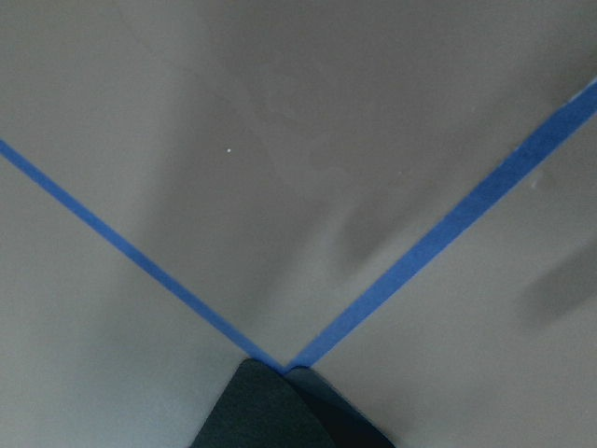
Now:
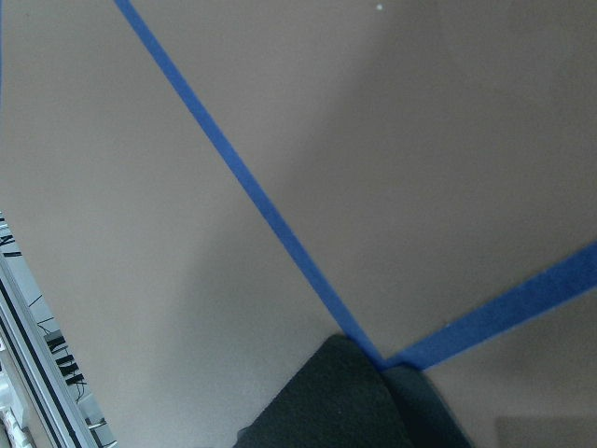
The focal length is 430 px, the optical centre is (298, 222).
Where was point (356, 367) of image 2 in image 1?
[265, 377]
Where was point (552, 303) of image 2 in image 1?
[374, 307]
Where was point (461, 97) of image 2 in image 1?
[293, 195]
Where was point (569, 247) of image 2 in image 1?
[374, 275]
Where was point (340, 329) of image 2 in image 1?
[246, 354]
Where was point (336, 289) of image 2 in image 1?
[237, 327]
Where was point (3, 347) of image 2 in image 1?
out of view
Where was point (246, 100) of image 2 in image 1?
[129, 201]
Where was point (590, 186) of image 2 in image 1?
[376, 240]
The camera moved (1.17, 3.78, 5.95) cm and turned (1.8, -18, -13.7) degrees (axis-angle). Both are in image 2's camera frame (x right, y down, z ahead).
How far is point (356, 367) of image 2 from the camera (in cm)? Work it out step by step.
Same point in image 1: (265, 377)
Lens distortion: small
Without the rotation = (265, 377) rotated by (-1.8, 18, 13.7) degrees = (362, 398)
Parallax in y = 398 - 367 = 31 px
Pixels from centre = 398 - 222 = 176 px
Depth = (focal length * move down - pixels from centre * move ahead) / parallax = (430 * 3.78 - 176 * 5.95) / 31 = (1625.4 - 1047.2) / 31 = 578.2 / 31 = 18.7 cm
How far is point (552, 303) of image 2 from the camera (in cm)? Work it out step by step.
Same point in image 1: (374, 307)
Lens distortion: small
Without the rotation = (374, 307) rotated by (-1.8, 18, 13.7) degrees = (499, 366)
Parallax in y = 366 - 303 = 63 px
Pixels from centre = 366 - 222 = 144 px
Depth = (focal length * move down - pixels from centre * move ahead) / parallax = (430 * 3.78 - 144 * 5.95) / 63 = (1625.4 - 856.8) / 63 = 768.6 / 63 = 12.2 cm
